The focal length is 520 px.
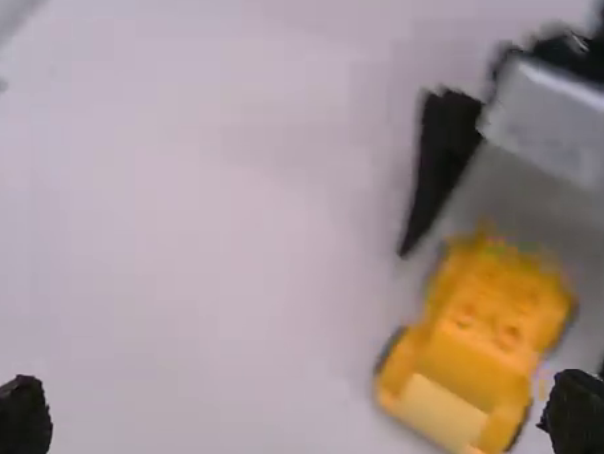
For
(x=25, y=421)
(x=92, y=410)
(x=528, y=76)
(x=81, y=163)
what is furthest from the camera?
(x=81, y=163)

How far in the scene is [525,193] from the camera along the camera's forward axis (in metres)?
0.28

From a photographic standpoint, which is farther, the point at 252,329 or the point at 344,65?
the point at 344,65

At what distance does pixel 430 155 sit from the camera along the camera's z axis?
222 mm

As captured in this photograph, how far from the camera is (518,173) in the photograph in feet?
0.93

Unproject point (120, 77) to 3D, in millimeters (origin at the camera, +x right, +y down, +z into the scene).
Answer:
(-124, -102, 350)

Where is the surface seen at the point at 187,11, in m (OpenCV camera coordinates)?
(-0.083, -0.157, 0.372)

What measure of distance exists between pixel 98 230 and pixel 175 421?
0.12 m

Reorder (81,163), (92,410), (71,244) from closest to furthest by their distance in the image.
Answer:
(92,410), (71,244), (81,163)

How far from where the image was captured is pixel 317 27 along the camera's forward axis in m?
0.35

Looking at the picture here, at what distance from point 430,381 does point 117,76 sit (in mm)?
281

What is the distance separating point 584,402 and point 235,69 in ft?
0.99

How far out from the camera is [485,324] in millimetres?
208

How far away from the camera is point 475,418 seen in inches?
7.88

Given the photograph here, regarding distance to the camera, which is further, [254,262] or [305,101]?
[305,101]

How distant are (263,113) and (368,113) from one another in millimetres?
65

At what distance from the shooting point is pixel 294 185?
0.971 ft

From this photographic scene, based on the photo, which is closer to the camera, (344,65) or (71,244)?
(71,244)

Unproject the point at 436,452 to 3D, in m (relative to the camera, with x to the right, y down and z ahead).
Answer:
(0.059, 0.098, 0.229)

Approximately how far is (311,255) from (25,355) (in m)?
0.16

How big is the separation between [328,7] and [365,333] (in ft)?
0.76

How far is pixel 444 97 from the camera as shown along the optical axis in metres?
0.21

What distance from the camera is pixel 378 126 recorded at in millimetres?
308
